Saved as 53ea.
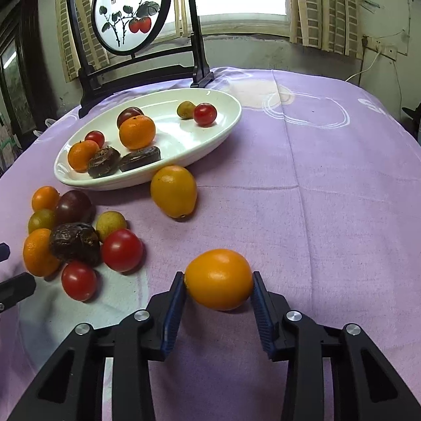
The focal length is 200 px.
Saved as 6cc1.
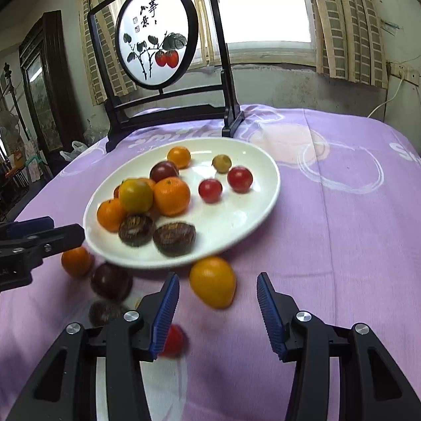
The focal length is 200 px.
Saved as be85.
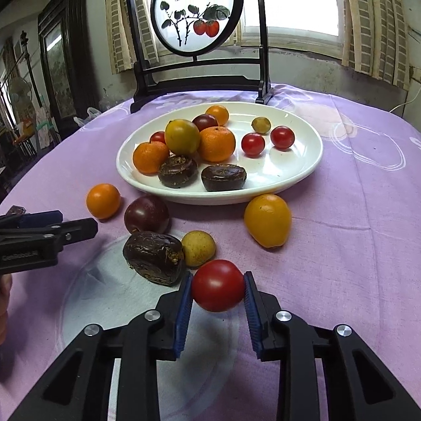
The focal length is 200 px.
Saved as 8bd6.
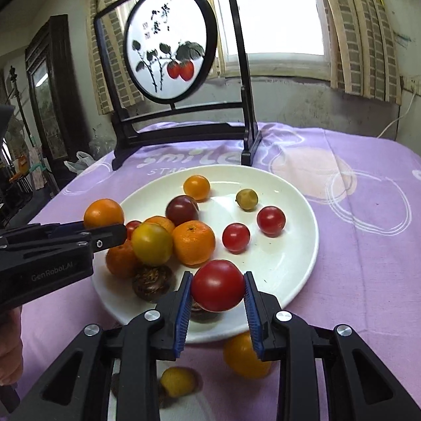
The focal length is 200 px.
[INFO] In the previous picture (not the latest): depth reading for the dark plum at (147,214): 6.2 in.
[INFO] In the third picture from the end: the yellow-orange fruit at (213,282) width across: 1.6 in.
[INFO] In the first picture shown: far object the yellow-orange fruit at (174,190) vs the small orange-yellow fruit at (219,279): The yellow-orange fruit.
